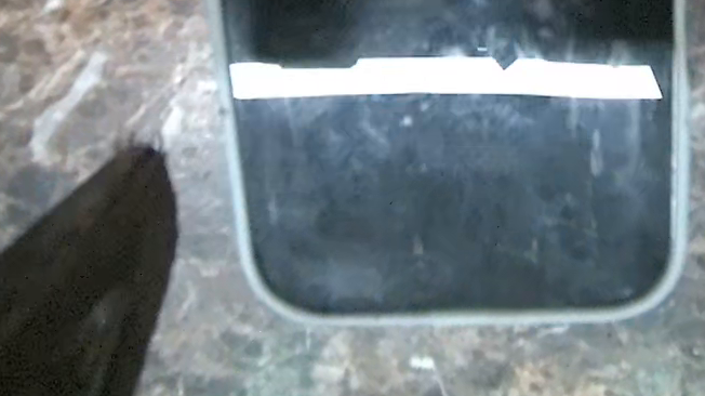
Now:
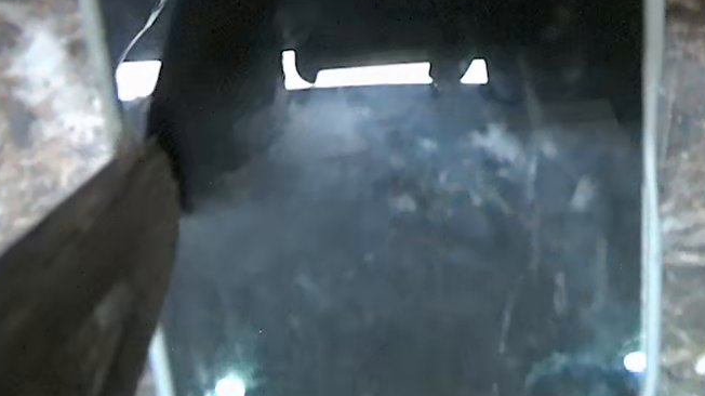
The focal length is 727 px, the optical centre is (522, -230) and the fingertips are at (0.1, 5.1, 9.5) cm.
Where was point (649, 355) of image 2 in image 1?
[678, 241]
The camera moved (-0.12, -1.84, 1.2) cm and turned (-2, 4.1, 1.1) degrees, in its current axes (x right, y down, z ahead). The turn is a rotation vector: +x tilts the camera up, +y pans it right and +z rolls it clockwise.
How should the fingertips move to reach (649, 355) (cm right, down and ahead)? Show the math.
Match in image 1: (678, 241)
Lens distortion: small
With the camera's turn undone = (678, 241) rotated by (2, -4.1, -1.1) degrees = (630, 198)
Parallax in y = 198 - 355 = -157 px
Pixels from centre = 198 - (-230) = 428 px
Depth = (focal length * move down - pixels from centre * move ahead) / parallax = (727 * (-1.84) - 428 * 1.2) / (-157) = (-1337.68 - 513.6) / (-157) = -1851.28 / (-157) = 11.8 cm
Right of the camera ≈ 2.1 cm
Down from the camera ≈ 8.9 cm
From the fingertips = (right, down, depth) - fingertips = (2.1, 8.9, 11.8) - (0.1, 5.1, 9.5) = (2.0, 3.8, 2.3) cm
Would the fingertips close on that exact spot? no
